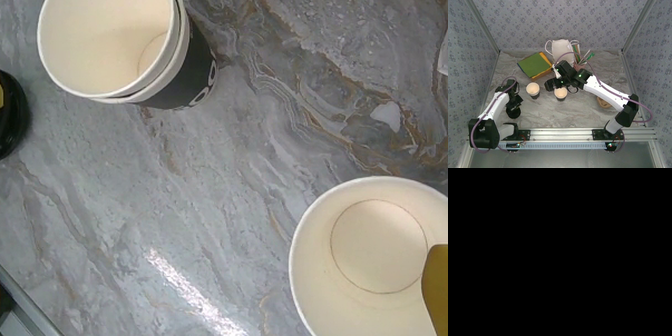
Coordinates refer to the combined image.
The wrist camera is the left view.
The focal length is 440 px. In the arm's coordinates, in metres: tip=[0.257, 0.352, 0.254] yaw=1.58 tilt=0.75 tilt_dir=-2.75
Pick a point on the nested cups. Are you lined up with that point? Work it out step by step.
Nested cups: pixel (109, 21)
Where the gripper would land if it went straight down: (295, 237)
Offset right in the picture: about -0.124 m
Offset up in the picture: about 0.145 m
Picture right, in the arm's axes = (cos(yaw), sin(yaw)) = (cos(1.58), sin(1.58)) = (-0.009, 1.000)
Picture up, in the arm's axes = (-sin(yaw), cos(yaw)) = (-1.000, -0.009)
Move = offset right * picture right + offset up * picture up = -0.124 * (-0.009, 1.000) + 0.145 * (-1.000, -0.009) = (-0.144, -0.125) m
Target = tip + move = (0.257, 0.352) + (-0.144, -0.125) = (0.113, 0.227) m
Distance to move = sqrt((-0.144)^2 + (-0.125)^2) = 0.191 m
Lined up (within 0.02 m)? 0.191 >= 0.02, so no
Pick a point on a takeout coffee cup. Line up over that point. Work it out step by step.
Takeout coffee cup: pixel (371, 273)
Where the gripper would land if it went straight down: (295, 237)
Offset right in the picture: about 0.033 m
Offset up in the picture: about -0.029 m
Picture right, in the arm's axes = (cos(yaw), sin(yaw)) = (cos(1.58), sin(1.58)) = (-0.009, 1.000)
Picture up, in the arm's axes = (-sin(yaw), cos(yaw)) = (-1.000, -0.009)
Move = offset right * picture right + offset up * picture up = 0.033 * (-0.009, 1.000) + (-0.029) * (-1.000, -0.009) = (0.029, 0.033) m
Target = tip + move = (0.257, 0.352) + (0.029, 0.033) = (0.286, 0.385) m
Distance to move = sqrt(0.029^2 + 0.033^2) = 0.044 m
Lined up to begin with (within 0.02 m)? 0.044 >= 0.02, so no
